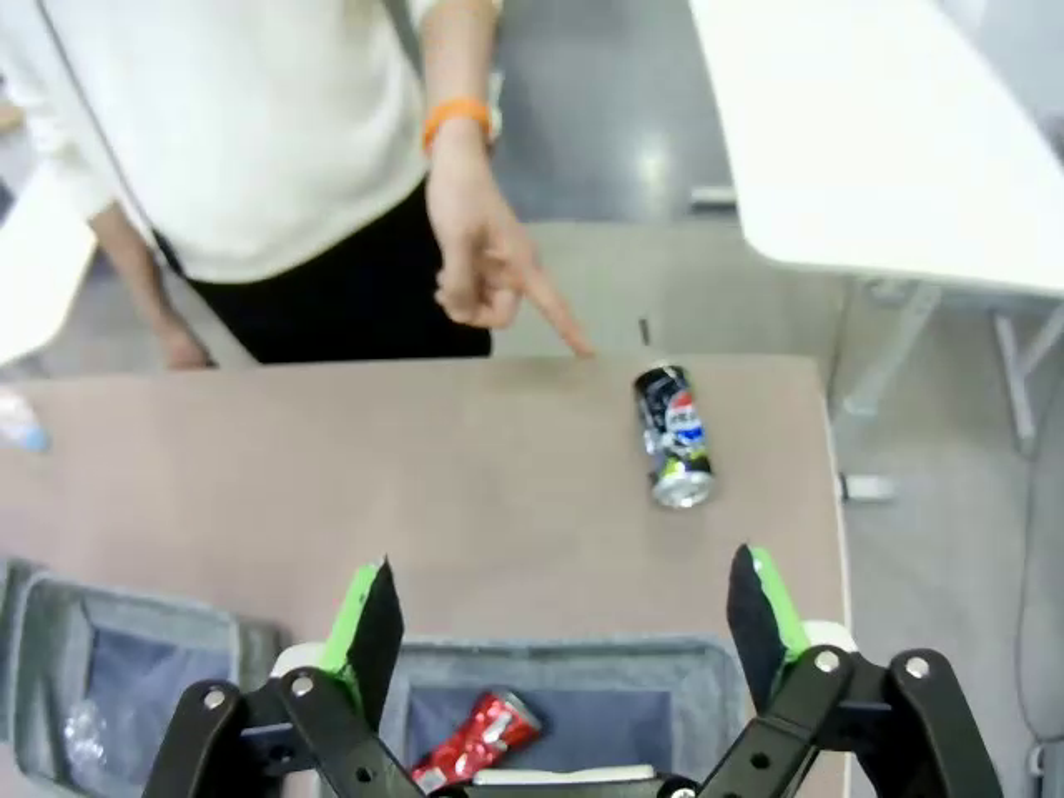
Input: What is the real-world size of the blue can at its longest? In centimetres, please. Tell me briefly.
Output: 12.1 centimetres or so.
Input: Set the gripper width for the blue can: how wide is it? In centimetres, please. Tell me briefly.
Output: Close to 5.2 centimetres.
